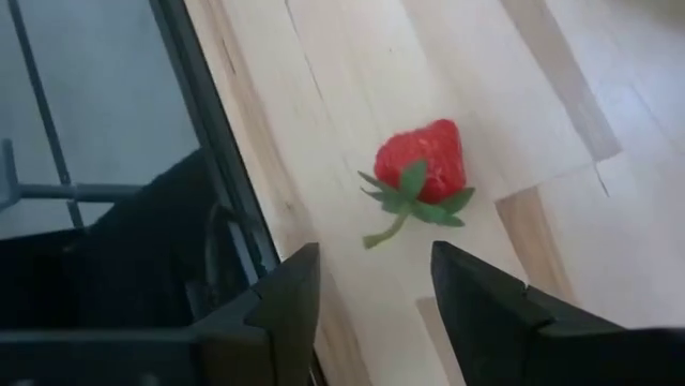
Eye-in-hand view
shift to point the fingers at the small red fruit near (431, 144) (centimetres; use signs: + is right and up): 2.0, 3.0
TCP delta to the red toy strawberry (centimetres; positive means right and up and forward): 1.3, 2.6, 2.2
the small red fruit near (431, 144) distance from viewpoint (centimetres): 11.9
